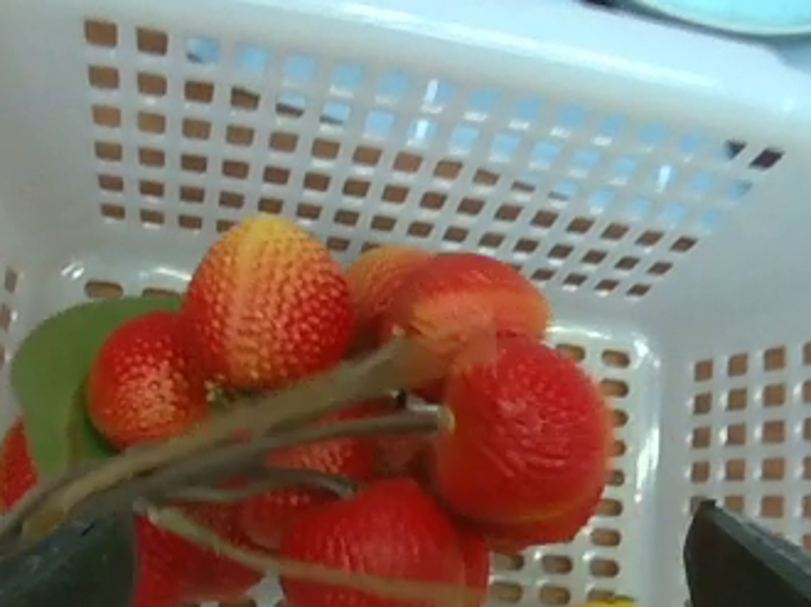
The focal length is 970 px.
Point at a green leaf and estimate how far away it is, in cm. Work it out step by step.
Pixel: (57, 355)
Edge pixels: (35, 467), (109, 301)
Size in the image = √((109 − 35)² + (467 − 301)²) = 182 px
True size ≈ 4.3 cm
Depth = focal length × true size / size in the image = 970 × 4.3 / 182 = 22.9 cm
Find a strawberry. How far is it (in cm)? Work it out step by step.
Pixel: (269, 305)
Edge pixels: (182, 330), (345, 275)
Size in the image = √((345 − 182)² + (330 − 275)²) = 172 px
True size ≈ 3.5 cm
Depth = focal length × true size / size in the image = 970 × 3.5 / 172 = 19.7 cm
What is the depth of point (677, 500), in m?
0.300
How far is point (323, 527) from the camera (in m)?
0.180
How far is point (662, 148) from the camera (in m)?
0.232
